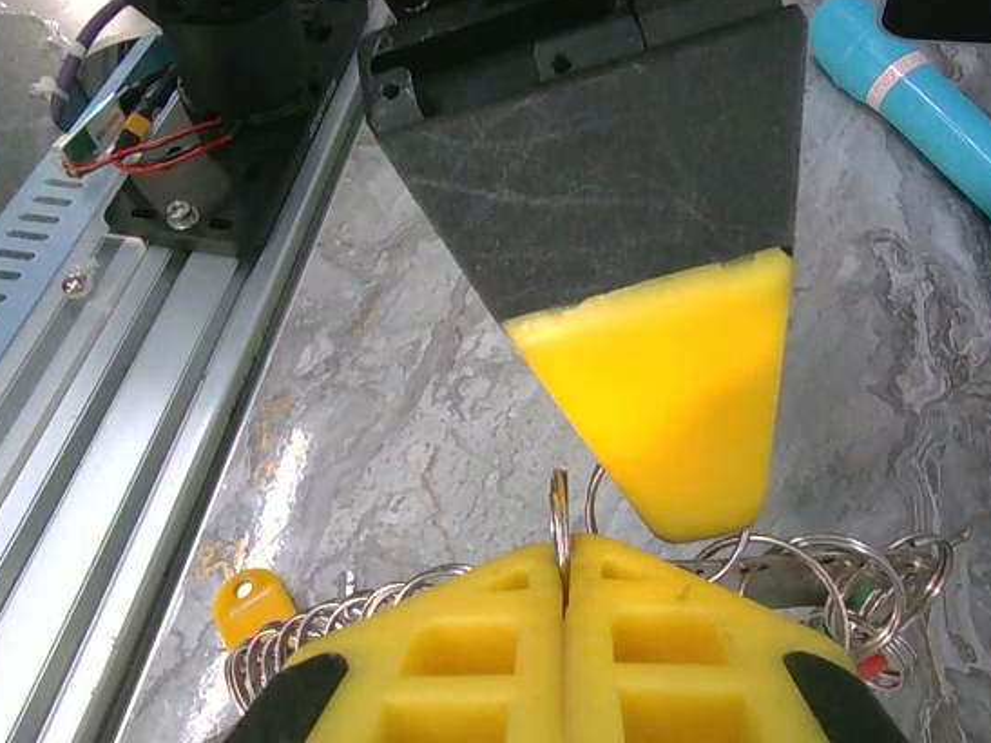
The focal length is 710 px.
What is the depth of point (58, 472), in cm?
25.4
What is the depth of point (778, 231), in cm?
8.1
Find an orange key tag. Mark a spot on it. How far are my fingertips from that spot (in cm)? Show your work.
Where the fingertips would meet: at (564, 576), depth ≈ 9.3 cm
Orange key tag: at (254, 598), depth ≈ 23.1 cm
Forward = object depth - fingertip depth = 23.1 - 9.3 = 13.8 cm
Right of the fingertips ≈ -10.0 cm
Down from the fingertips ≈ 6.0 cm
Straight-line distance = √(forward² + right² + down²) = √(13.8² + (-10.0)² + 6.0²) = 18.1 cm
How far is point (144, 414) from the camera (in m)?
0.27
